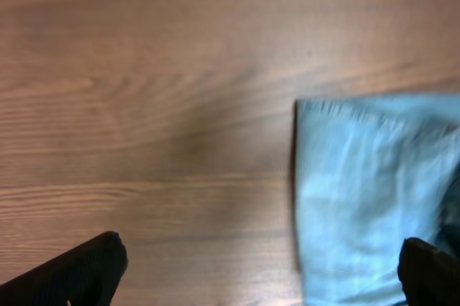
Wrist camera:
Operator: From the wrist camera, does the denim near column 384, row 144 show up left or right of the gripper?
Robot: right
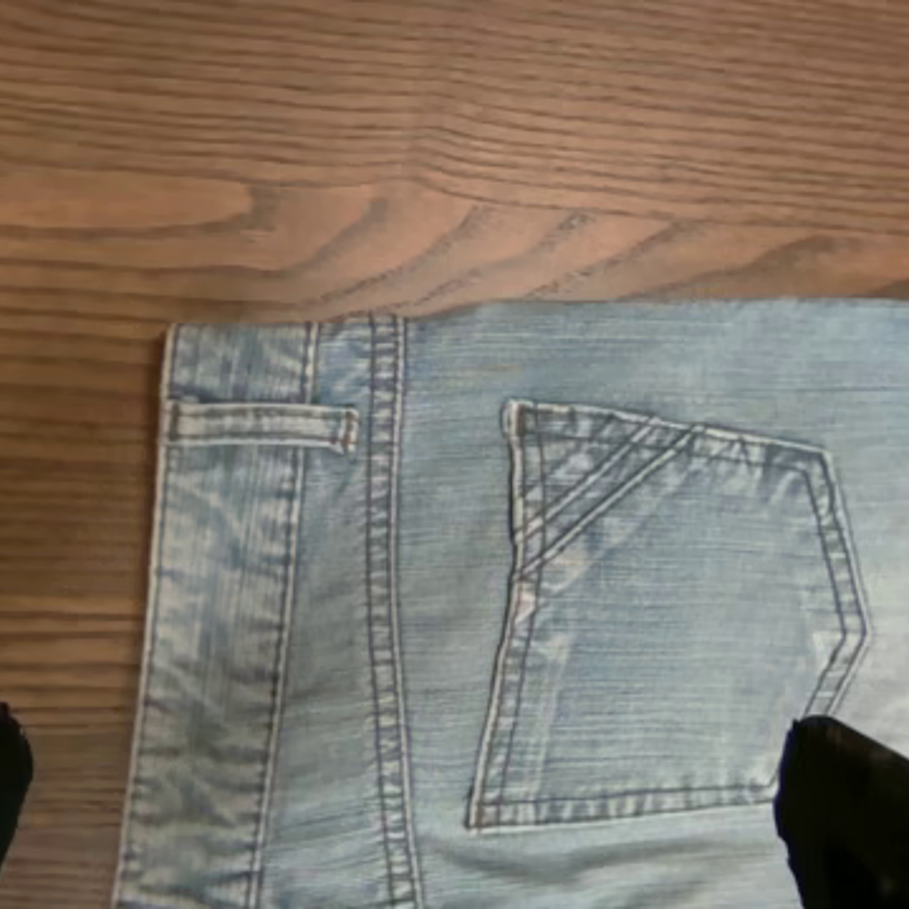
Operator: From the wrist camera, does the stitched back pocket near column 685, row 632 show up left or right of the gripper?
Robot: right
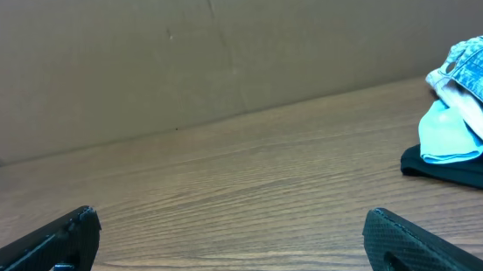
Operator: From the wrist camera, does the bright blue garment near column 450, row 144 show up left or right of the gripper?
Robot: right
